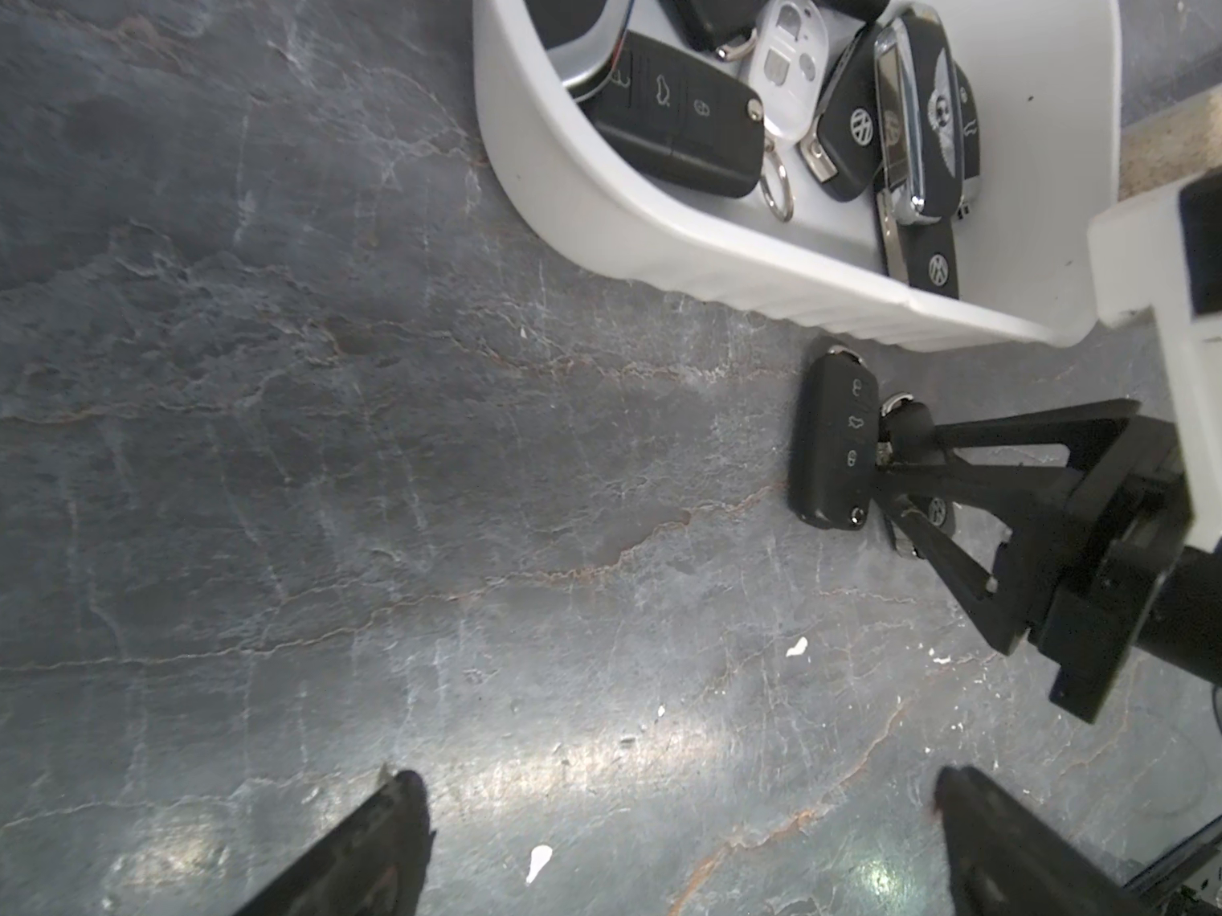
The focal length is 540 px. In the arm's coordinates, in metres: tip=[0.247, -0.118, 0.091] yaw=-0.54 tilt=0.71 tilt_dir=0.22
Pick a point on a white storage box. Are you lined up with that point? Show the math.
White storage box: pixel (1039, 51)
Spot straight below the gripper: (538, 659)
Error right in the image ≈ 0.203 m
Error up in the image ≈ 0.224 m
Image right, in the arm's axes = (cos(yaw), sin(yaw)) = (cos(-0.54), sin(-0.54)) = (0.858, -0.514)
Image up, in the arm's axes = (-sin(yaw), cos(yaw)) = (0.514, 0.858)
Move = error right * image right + error up * image up = 0.203 * (0.858, -0.514) + 0.224 * (0.514, 0.858) = (0.289, 0.088) m
Goal = tip + move = (0.247, -0.118) + (0.289, 0.088) = (0.536, -0.030) m
Length of the move = sqrt(0.289^2 + 0.088^2) = 0.302 m
Lined up (within 0.02 m)? 0.302 >= 0.02, so no
